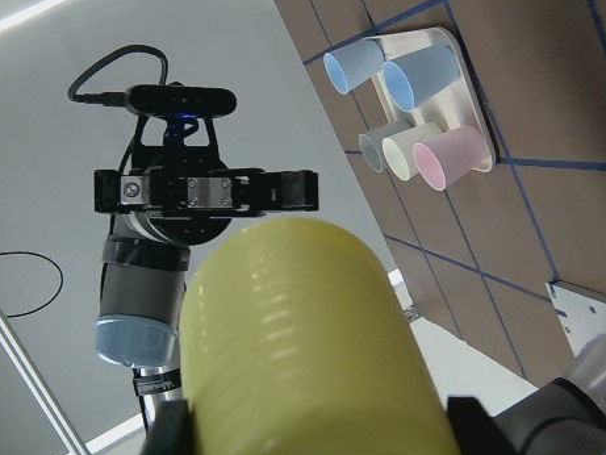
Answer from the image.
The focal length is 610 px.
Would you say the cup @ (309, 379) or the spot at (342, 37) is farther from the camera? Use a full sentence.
Comparing the spot at (342, 37) and the cup @ (309, 379), the more distant object is the spot at (342, 37).
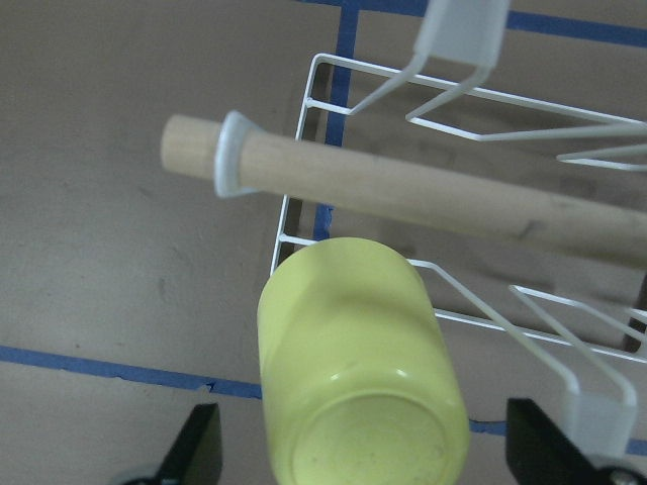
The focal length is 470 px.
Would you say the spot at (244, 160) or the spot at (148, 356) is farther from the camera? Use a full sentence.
Comparing the spot at (148, 356) and the spot at (244, 160), the more distant object is the spot at (148, 356).
